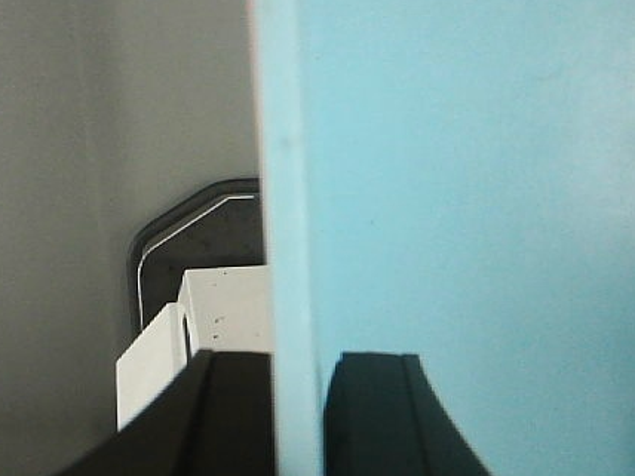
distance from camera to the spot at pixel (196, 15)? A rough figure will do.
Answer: 1045 mm.
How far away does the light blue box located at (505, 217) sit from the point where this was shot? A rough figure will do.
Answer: 179 mm.
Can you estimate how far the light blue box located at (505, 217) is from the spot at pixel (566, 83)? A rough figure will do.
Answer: 35 mm.
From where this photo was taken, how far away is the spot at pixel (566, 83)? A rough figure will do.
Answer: 178 mm.
